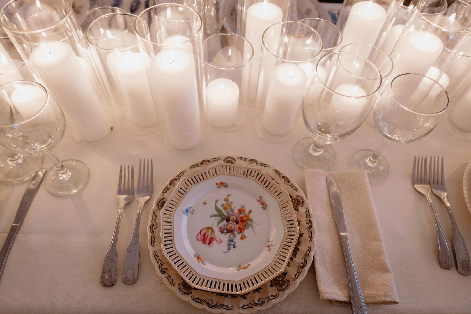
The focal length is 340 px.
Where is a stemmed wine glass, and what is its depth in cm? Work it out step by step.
Location: (335, 105)
Endpoints: (307, 167), (359, 55)
Apparent span = sqrt((359 - 307)**2 + (167 - 55)**2) = 123 px
Actual span ~ 18.8 cm
Depth = focal length * actual span / apparent span = 340 * 18.8 / 123 = 52.0 cm
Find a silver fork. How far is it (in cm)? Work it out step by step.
Location: (134, 240)
Endpoints: (128, 284), (148, 159)
Apparent span = sqrt((148 - 128)**2 + (284 - 159)**2) = 127 px
Actual span ~ 17.6 cm
Depth = focal length * actual span / apparent span = 340 * 17.6 / 127 = 47.1 cm
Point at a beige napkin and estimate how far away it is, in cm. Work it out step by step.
Location: (357, 240)
Endpoints: (331, 173), (366, 302)
Apparent span = sqrt((366 - 331)**2 + (302 - 173)**2) = 134 px
Actual span ~ 19.0 cm
Depth = focal length * actual span / apparent span = 340 * 19.0 / 134 = 48.2 cm
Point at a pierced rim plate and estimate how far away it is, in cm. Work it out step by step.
Location: (228, 229)
Endpoints: (160, 232), (297, 226)
Apparent span = sqrt((297 - 160)**2 + (232 - 226)**2) = 137 px
Actual span ~ 19.7 cm
Depth = focal length * actual span / apparent span = 340 * 19.7 / 137 = 48.9 cm
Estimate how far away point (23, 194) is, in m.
0.53
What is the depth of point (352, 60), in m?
0.52
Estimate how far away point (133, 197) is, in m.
0.53
